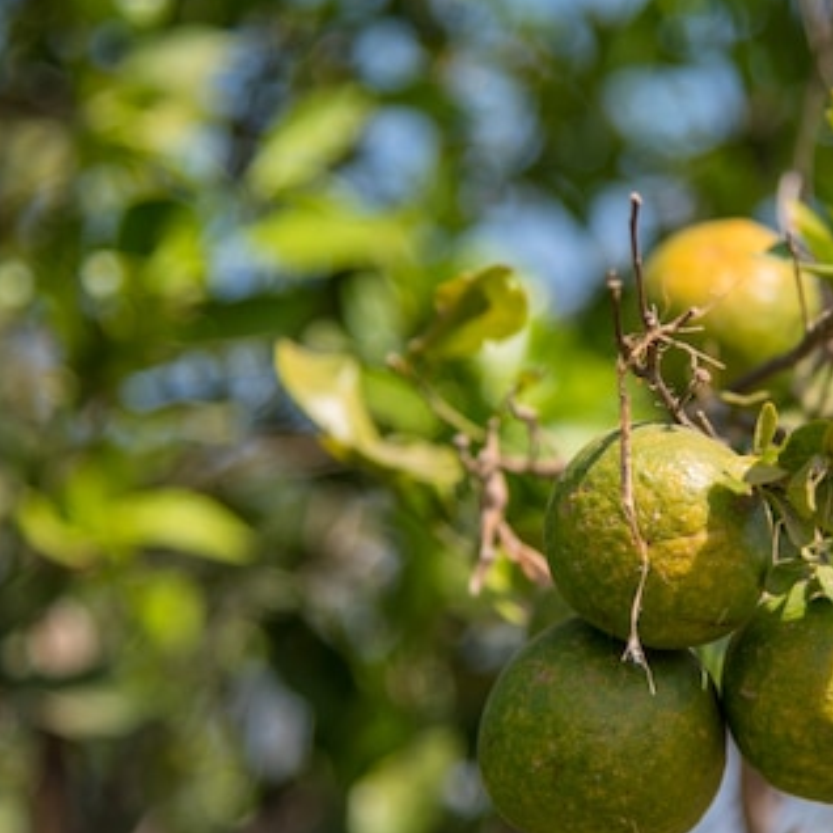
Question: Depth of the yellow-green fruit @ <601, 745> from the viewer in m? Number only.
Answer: 0.593

